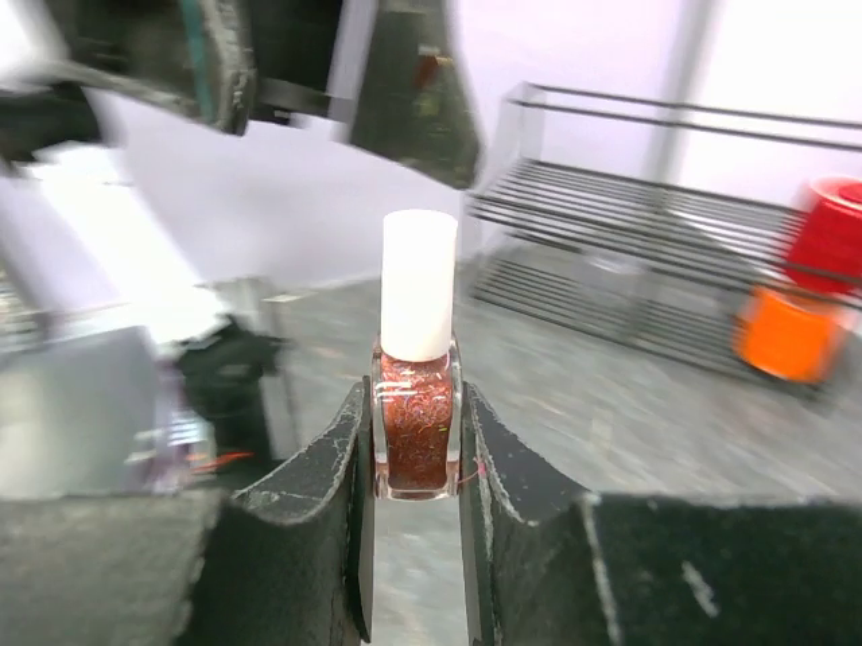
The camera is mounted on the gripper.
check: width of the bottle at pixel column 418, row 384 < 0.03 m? Yes
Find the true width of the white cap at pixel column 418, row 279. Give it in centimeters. 1.5 cm
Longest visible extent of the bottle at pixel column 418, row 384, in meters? 0.067 m
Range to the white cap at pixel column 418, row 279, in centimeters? 10.7 cm
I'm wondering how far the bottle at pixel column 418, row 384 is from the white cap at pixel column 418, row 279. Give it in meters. 0.023 m
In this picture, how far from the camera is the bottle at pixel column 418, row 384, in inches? 4.5 in
